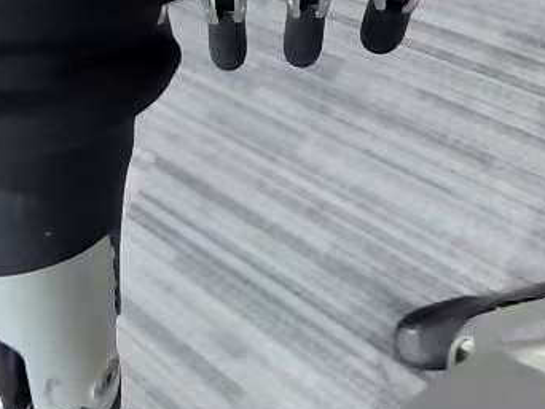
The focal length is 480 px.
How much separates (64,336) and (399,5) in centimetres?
14.9

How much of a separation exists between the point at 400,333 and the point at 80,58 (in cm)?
56.4

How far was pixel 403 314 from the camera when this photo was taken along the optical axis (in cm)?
57.8

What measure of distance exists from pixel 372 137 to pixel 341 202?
9.0 cm

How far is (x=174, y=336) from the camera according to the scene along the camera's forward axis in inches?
25.78

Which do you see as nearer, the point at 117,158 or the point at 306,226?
the point at 117,158

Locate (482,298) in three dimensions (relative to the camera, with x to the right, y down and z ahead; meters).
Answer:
(0.224, 0.099, 0.547)

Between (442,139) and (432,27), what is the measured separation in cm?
14.4

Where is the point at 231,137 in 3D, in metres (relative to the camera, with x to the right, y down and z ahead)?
(-0.057, -0.094, 0.661)

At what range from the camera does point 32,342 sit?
70mm

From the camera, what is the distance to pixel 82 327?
7.4 cm

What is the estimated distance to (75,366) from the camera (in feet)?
0.248

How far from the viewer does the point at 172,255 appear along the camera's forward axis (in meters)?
0.667

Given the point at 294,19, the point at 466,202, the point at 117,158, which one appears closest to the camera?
the point at 117,158

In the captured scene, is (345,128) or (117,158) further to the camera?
(345,128)

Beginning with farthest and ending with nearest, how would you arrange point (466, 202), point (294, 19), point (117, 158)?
point (466, 202) > point (294, 19) > point (117, 158)

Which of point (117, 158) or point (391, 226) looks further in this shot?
point (391, 226)

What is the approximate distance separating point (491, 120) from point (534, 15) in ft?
0.442

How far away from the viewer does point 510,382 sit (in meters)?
0.233

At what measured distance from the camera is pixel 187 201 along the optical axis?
2.201ft

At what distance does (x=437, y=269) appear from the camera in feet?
1.883

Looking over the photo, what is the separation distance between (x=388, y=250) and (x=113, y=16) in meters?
0.566

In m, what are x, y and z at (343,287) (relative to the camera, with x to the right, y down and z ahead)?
(0.084, 0.099, 0.599)
